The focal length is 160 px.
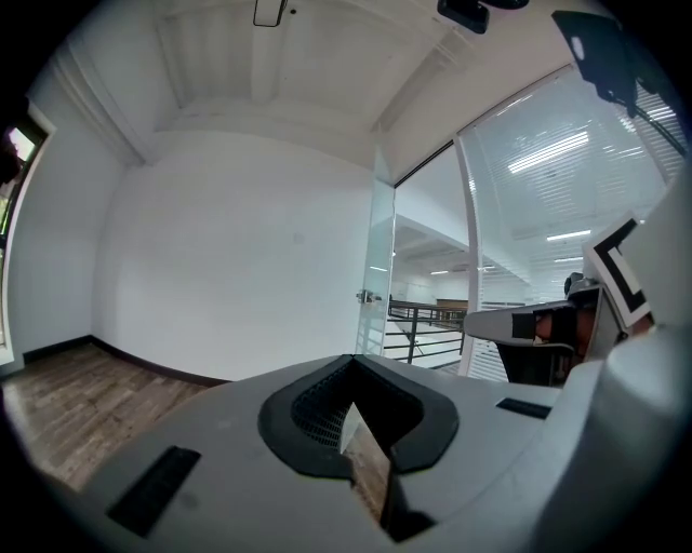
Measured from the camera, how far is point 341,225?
1548 mm

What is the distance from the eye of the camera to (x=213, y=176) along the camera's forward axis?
108.7 centimetres

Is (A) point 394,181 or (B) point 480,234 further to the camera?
(A) point 394,181

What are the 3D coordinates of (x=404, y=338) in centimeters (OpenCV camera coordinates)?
(78.5, 88.8, 215.2)

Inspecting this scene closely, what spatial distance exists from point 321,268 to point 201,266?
3.376ft

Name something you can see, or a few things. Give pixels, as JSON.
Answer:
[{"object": "door", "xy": [376, 270]}]

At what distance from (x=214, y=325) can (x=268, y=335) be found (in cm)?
46.3

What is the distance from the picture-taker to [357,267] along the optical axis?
5.226 ft

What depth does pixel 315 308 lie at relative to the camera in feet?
4.644

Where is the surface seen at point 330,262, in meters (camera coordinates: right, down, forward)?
(-0.173, -0.118, 1.489)

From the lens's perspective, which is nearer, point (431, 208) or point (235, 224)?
point (235, 224)

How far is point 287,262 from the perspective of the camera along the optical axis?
4.399ft

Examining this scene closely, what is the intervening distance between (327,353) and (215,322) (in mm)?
1009

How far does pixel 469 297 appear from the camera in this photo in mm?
808

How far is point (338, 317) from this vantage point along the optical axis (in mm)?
1498

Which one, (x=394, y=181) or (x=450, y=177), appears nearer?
(x=450, y=177)

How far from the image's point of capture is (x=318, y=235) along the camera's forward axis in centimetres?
145.6

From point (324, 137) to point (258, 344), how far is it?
223.0cm
